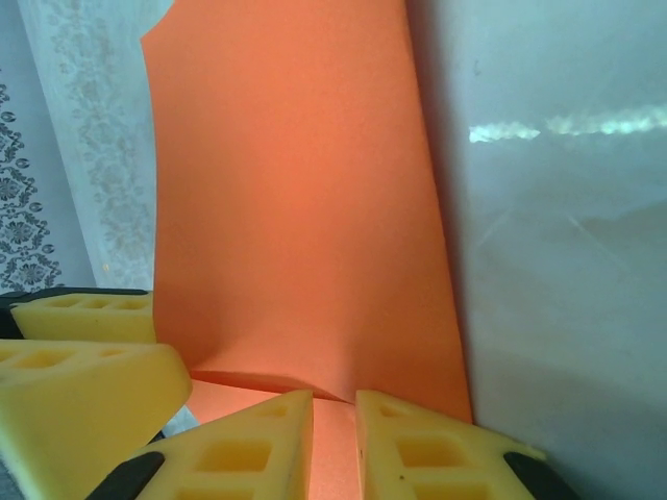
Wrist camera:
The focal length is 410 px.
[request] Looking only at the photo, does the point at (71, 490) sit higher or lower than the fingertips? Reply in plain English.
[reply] In the photo, the point at (71, 490) appears lower than the fingertips.
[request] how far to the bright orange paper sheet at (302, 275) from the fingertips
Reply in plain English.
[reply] 3.2 centimetres from the fingertips.
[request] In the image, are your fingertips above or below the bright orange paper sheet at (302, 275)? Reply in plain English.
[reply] The fingertips appear below the bright orange paper sheet at (302, 275) in the image.
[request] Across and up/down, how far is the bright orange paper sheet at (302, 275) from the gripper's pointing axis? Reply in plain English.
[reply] You'd move 0.7 centimetres to the left and 2.9 centimetres up.
